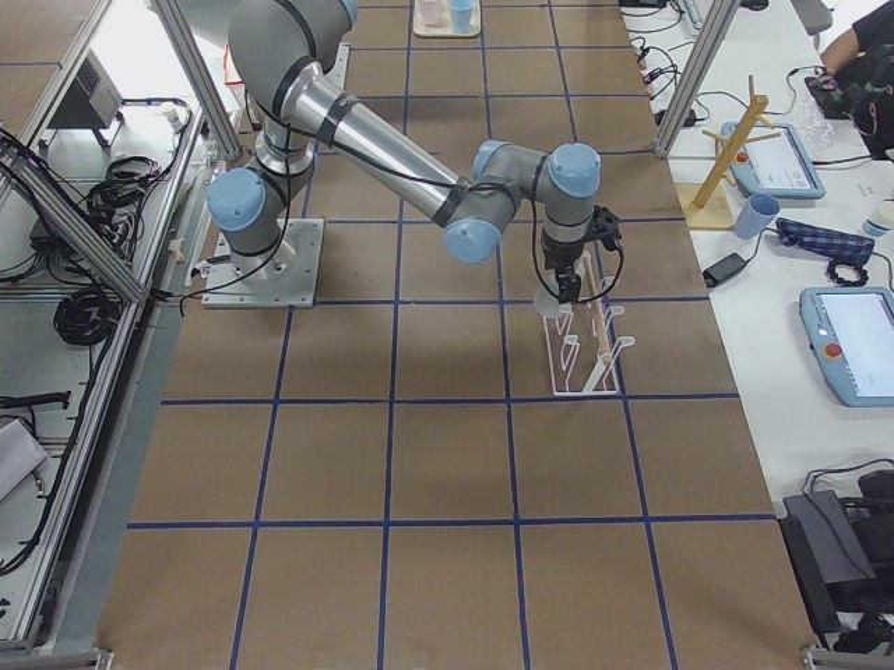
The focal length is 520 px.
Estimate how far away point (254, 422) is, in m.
1.040
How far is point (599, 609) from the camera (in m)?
0.871
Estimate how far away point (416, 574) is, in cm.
90.3
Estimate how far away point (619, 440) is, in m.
1.016
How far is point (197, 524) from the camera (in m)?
0.943
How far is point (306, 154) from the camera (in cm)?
106.9
